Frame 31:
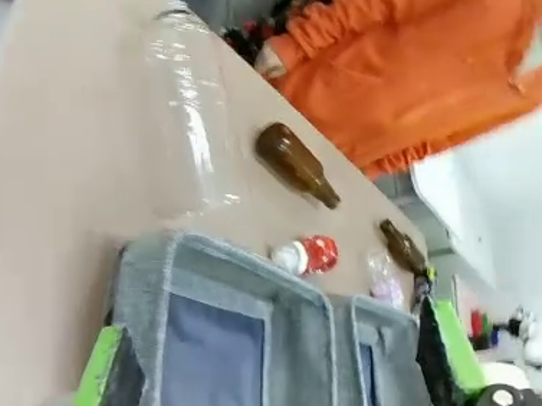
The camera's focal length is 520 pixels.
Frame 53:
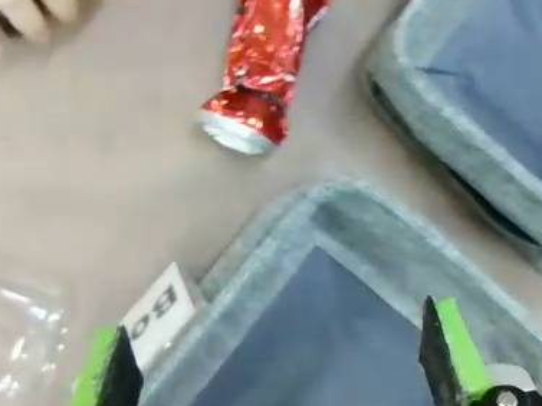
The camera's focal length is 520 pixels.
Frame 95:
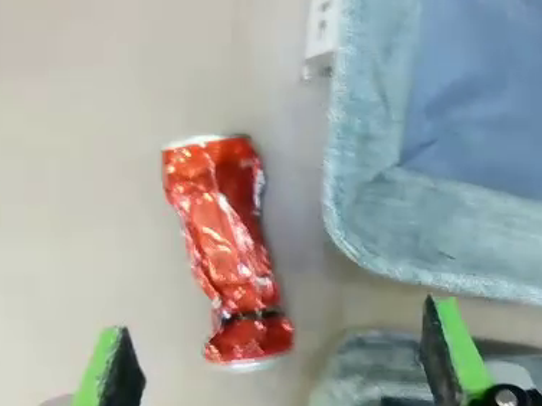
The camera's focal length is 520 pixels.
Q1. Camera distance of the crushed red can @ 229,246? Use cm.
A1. 27 centimetres

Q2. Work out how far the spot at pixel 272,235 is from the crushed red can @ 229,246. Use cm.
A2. 5 centimetres

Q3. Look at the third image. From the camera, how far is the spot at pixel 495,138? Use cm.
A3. 28 centimetres

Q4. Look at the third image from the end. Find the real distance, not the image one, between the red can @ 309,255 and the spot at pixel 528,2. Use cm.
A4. 74 centimetres

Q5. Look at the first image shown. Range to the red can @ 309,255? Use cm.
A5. 70 centimetres

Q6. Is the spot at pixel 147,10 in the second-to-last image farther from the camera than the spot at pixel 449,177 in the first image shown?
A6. No

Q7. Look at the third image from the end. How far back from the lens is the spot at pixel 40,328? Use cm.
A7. 37 centimetres

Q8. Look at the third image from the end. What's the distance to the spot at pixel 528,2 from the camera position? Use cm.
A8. 95 centimetres

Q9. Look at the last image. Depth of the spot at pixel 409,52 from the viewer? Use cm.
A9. 28 centimetres

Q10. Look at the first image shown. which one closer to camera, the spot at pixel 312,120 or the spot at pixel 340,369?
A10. The spot at pixel 340,369

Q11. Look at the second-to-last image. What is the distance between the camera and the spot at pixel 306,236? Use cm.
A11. 32 centimetres

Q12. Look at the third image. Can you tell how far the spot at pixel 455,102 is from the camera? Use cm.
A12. 28 centimetres

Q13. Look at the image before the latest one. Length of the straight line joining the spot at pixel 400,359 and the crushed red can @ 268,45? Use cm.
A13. 22 centimetres

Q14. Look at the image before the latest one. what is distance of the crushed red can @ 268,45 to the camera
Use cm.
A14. 29 centimetres

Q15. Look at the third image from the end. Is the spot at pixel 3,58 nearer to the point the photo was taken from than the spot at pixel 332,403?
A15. Yes

